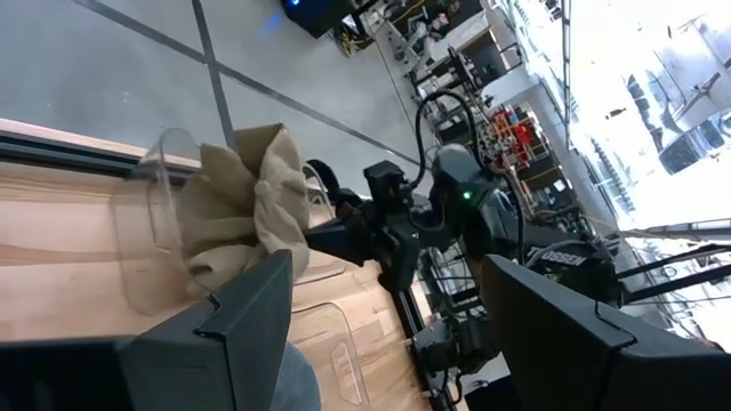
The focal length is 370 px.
Prompt: How far is point (x=300, y=101) from where the picture was taken, in cm? Number only.
Response: 286

Prompt: Depth of point (x=158, y=90) from the viewer, in cm? Number only.
Response: 168

Prompt: how far away is point (x=580, y=75) from the camera in this shot
Answer in cm. Number only.
Response: 464

